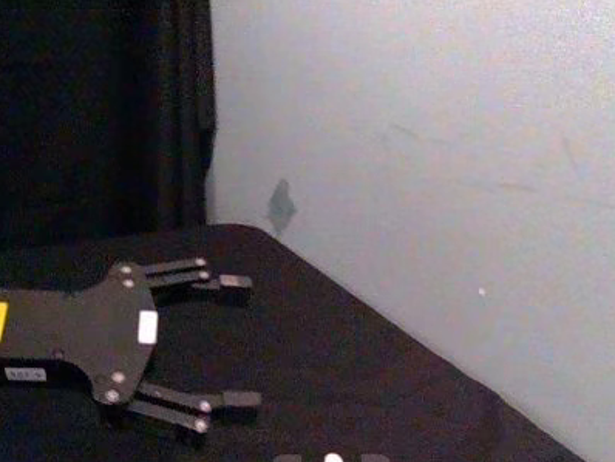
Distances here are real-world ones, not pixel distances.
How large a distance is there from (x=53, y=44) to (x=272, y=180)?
348 mm

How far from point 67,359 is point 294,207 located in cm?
48.2

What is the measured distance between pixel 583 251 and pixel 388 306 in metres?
0.230

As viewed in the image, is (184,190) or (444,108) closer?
(444,108)

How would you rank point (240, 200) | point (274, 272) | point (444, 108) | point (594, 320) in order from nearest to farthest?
point (594, 320)
point (444, 108)
point (274, 272)
point (240, 200)

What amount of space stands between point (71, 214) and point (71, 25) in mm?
260

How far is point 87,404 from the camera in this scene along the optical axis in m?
0.443

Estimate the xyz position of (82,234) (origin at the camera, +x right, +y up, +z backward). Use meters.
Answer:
(-0.338, -0.005, -0.914)

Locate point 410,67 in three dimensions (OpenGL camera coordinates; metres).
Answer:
(0.088, 0.139, -0.534)

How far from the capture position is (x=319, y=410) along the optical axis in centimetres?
45.5

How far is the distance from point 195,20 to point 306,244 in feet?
1.192

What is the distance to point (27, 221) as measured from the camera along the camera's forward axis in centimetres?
86.9

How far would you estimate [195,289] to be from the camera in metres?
0.334

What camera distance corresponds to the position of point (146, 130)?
2.944 feet

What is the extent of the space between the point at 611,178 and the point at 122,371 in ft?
1.033

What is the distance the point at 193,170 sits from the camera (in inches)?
36.35

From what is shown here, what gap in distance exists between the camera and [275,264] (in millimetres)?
712

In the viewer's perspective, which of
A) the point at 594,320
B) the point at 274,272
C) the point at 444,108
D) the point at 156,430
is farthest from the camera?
the point at 274,272

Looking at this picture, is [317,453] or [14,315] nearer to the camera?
[14,315]

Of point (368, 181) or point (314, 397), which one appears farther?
point (368, 181)

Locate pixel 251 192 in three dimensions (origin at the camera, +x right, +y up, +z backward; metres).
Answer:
(-0.077, 0.051, -0.835)

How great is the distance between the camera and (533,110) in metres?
0.432

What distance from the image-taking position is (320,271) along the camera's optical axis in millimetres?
699
